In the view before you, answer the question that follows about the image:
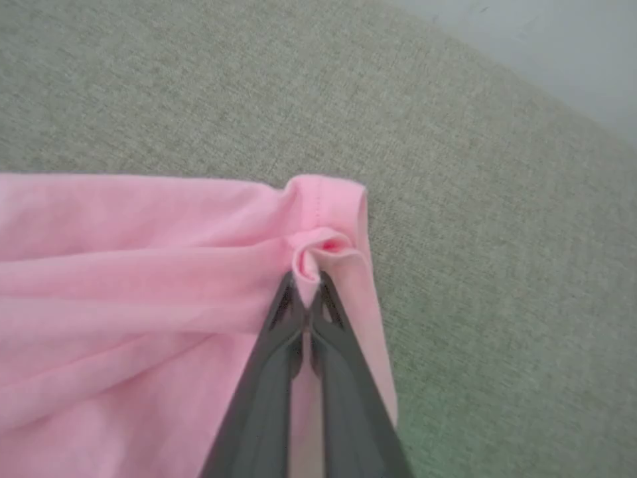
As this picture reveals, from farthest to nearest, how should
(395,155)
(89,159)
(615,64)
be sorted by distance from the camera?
(615,64) → (395,155) → (89,159)

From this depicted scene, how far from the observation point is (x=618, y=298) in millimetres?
137

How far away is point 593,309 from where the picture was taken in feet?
0.436

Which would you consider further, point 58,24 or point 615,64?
point 615,64

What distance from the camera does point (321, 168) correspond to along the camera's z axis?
0.123 metres

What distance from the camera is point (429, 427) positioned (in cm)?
10.8

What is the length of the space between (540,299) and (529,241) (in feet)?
0.075

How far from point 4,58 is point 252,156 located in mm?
97

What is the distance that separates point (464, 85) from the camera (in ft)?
0.499

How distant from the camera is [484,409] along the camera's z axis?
11.3cm

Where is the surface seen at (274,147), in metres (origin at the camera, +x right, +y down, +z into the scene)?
(-0.017, -0.034, 0.121)

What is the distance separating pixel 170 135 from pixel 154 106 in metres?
0.013

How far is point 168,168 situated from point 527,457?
0.160 metres

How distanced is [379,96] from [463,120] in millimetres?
39

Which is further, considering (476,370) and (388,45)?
(388,45)

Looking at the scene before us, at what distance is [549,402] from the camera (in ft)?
0.390

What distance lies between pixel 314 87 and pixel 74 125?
89mm

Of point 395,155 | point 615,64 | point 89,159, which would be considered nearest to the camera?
point 89,159

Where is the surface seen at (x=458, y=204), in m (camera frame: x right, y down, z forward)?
(0.056, -0.014, 0.132)

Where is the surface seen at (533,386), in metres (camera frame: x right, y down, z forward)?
(0.078, 0.054, 0.119)

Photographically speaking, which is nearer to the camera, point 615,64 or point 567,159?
point 567,159

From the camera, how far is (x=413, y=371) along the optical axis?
0.364ft

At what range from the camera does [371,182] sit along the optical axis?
0.126 meters
